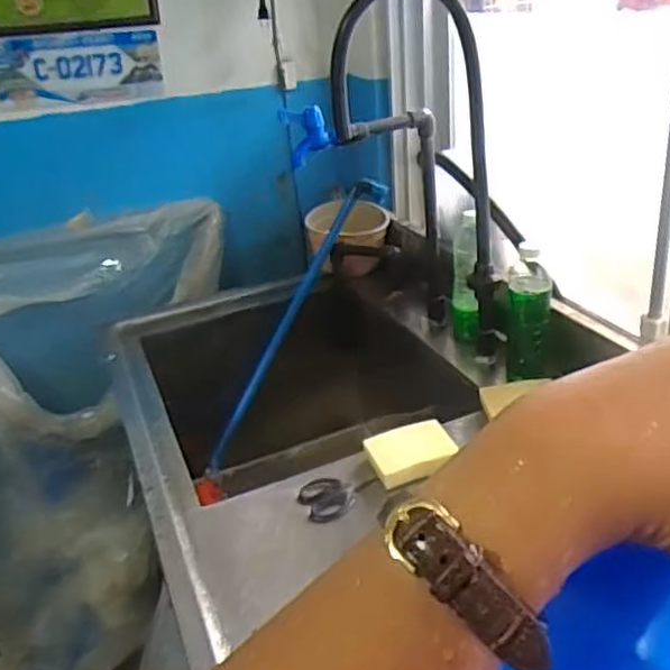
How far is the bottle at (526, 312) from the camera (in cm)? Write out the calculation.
Endpoints: (530, 246), (527, 380)
Physical span ≈ 18.5 cm
Span in the image = √((530 - 527)² + (380 - 246)²) = 134 px
Focal length ≈ 700 px
Depth = focal length · physical span / span in the image = 700 · 18.5 / 134 = 96.6 cm
